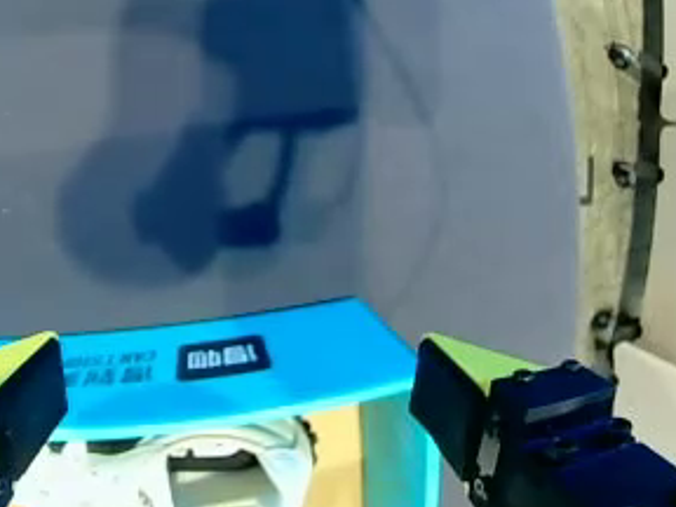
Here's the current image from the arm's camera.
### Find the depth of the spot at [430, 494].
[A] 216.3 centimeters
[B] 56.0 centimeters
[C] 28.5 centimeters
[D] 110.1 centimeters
C

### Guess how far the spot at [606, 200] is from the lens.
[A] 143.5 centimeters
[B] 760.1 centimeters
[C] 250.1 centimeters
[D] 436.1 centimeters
A

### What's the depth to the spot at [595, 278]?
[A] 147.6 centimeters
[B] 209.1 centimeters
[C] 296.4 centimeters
A

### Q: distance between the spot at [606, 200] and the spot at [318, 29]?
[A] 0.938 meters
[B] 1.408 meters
B

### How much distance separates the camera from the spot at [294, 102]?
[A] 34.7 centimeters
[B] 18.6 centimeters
A

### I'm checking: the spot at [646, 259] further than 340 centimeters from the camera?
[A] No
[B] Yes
A

